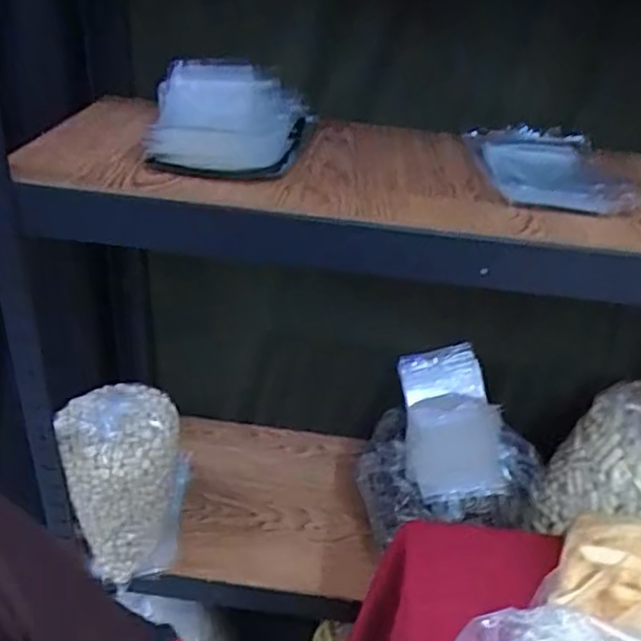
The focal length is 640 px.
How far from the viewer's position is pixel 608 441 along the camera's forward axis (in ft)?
2.640

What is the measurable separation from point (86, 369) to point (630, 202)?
899 millimetres

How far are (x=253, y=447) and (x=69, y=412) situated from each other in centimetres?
32.6

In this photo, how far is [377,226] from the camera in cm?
54.7

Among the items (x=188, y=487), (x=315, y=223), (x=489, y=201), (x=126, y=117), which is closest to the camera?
(x=315, y=223)

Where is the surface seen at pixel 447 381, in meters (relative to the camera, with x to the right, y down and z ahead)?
(0.174, 0.084, 0.869)

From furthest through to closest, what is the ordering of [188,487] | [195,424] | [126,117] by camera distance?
1. [195,424]
2. [188,487]
3. [126,117]

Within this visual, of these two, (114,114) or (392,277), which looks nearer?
(392,277)

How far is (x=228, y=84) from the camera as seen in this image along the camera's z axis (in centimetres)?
68.3

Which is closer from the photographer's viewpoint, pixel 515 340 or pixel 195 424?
pixel 515 340

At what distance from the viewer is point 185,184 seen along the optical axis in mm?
609

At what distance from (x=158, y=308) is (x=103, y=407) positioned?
26.0cm

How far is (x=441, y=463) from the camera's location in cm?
76.7

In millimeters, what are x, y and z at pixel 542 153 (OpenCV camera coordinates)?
(249, -188, 716)

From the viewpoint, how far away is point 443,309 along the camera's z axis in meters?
0.917

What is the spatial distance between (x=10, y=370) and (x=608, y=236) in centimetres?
66.2

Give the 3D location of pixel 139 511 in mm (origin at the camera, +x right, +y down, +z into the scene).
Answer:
(-218, 231, 769)

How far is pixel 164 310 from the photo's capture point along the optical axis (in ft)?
3.315

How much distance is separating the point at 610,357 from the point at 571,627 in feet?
1.966

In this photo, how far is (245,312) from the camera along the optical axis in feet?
3.232

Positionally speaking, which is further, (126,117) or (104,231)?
(126,117)

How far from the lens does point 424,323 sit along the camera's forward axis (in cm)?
94.2

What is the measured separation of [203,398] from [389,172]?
624 mm
